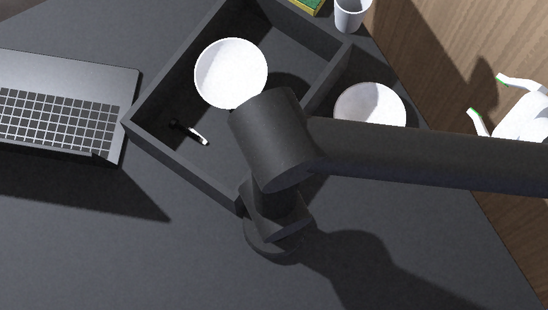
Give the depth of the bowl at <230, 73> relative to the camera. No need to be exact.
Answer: It's 1.4 m away.
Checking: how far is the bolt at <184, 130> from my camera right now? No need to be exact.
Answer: It's roughly 1.5 m from the lens.
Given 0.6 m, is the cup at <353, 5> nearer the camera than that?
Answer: no
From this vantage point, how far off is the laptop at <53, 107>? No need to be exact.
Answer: Looks like 1.5 m.
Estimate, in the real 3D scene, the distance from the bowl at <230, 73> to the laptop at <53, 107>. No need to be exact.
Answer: My estimate is 0.4 m.
